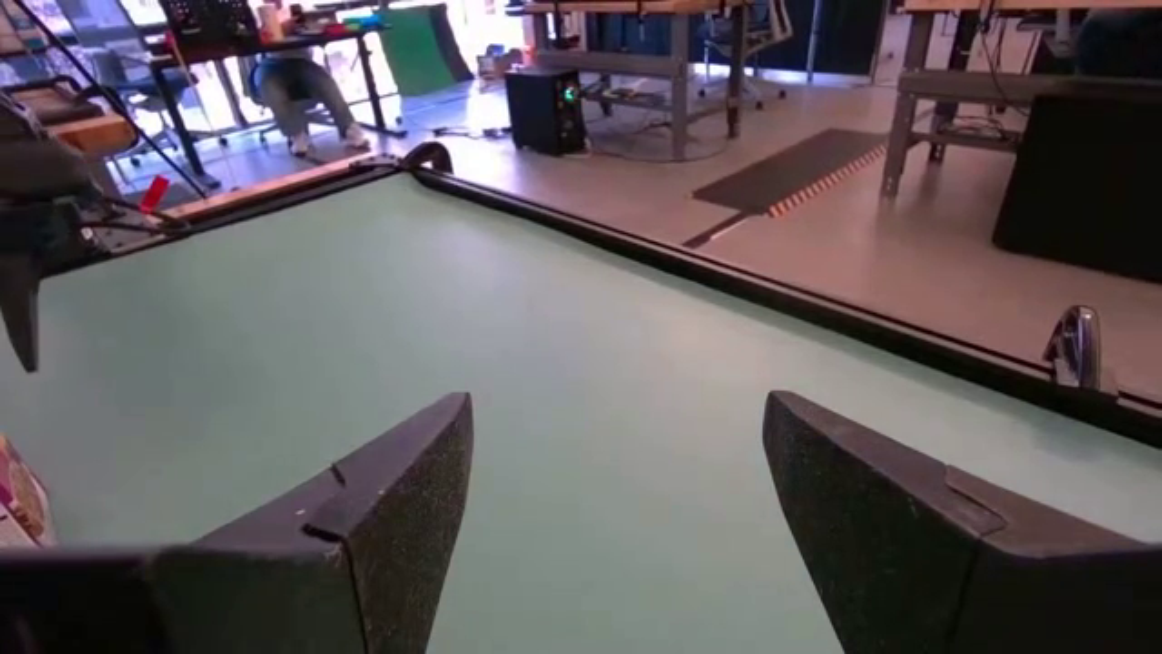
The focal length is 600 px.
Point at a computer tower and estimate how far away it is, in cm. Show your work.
Pixel: (547, 120)
Edge pixels: (541, 68), (550, 152)
Size in the image = sqrt((550 - 541)**2 + (152 - 68)**2) = 84 px
Physical size ~ 43.6 cm
Depth = focal length * physical size / size in the image = 600 * 43.6 / 84 = 311.4 cm
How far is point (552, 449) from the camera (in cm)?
34.6
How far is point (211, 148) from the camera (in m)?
3.476
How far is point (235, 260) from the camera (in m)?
0.612
